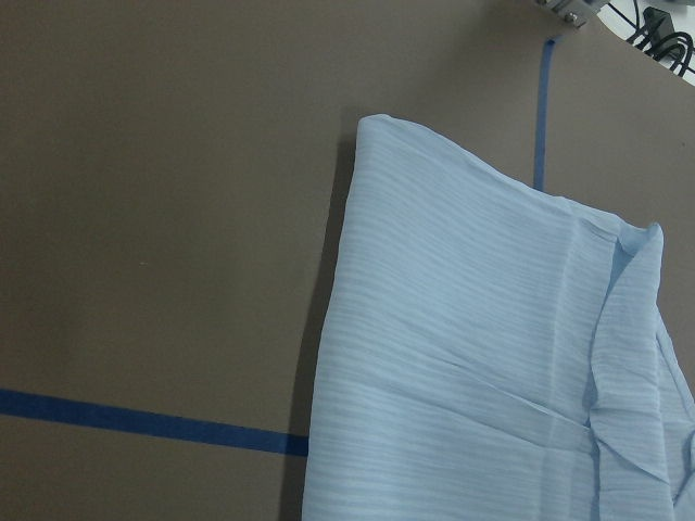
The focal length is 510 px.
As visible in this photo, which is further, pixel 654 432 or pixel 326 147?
pixel 654 432

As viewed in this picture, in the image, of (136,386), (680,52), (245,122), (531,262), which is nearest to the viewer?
(136,386)

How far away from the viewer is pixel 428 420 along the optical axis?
29.3 centimetres

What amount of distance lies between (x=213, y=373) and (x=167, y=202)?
0.089 m

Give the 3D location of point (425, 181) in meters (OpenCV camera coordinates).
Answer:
(0.049, -0.052, 0.324)

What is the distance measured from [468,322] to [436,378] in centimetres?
4.4

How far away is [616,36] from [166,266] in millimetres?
459

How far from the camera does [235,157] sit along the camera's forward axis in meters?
0.278

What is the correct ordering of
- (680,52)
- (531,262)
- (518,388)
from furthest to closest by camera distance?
1. (680,52)
2. (531,262)
3. (518,388)

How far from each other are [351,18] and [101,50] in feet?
0.522

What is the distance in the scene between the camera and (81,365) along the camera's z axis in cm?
22.5

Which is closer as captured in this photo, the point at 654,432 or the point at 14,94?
the point at 14,94

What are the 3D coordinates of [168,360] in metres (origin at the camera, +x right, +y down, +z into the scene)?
(-0.085, 0.046, 0.241)

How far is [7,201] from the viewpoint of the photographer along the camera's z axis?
8.88 inches

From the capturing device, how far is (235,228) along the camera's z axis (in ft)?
0.884

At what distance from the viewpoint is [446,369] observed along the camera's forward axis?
12.08 inches

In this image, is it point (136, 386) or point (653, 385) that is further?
point (653, 385)

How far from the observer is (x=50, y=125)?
240 mm

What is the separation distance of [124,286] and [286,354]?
87 millimetres

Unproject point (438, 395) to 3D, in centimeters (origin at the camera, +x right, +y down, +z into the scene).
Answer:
(5.3, 7.9, 30.0)

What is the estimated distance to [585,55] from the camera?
443 millimetres

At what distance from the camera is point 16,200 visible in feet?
0.745

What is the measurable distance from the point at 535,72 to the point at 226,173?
10.86 inches
